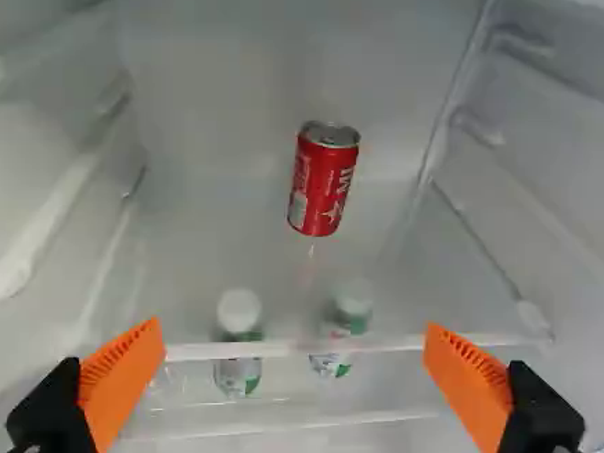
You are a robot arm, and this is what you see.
Question: Quick check: is the red can at x=326, y=144 more than 10 cm wide?
Answer: No

Question: Which direction, right or left, gets the fridge at x=79, y=89 over to the red can at x=326, y=144?
Answer: Right

